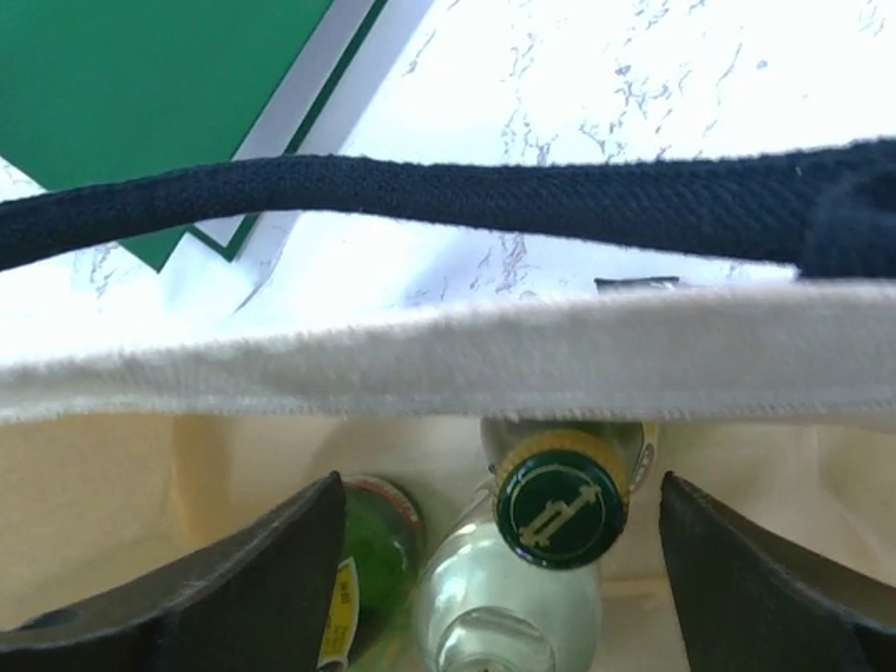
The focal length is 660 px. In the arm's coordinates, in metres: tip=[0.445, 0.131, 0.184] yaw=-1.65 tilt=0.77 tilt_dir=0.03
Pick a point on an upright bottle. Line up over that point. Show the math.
Upright bottle: pixel (560, 507)
Going straight down, the gripper lands at: (500, 493)
Error right in the picture: about 0.015 m
Error up in the picture: about 0.002 m
Picture right, in the arm's axes = (cos(yaw), sin(yaw)) = (cos(-1.65), sin(-1.65)) = (-0.079, -0.997)
Picture up, in the arm's axes = (-sin(yaw), cos(yaw)) = (0.997, -0.079)
Move = error right * picture right + error up * picture up = 0.015 * (-0.079, -0.997) + 0.002 * (0.997, -0.079) = (0.001, -0.015) m
New position = tip + move = (0.445, 0.131) + (0.001, -0.015) = (0.446, 0.116) m
Distance to move = sqrt(0.001^2 + (-0.015)^2) = 0.015 m
Lined up already (within 0.02 m)? 0.015 < 0.02, so yes
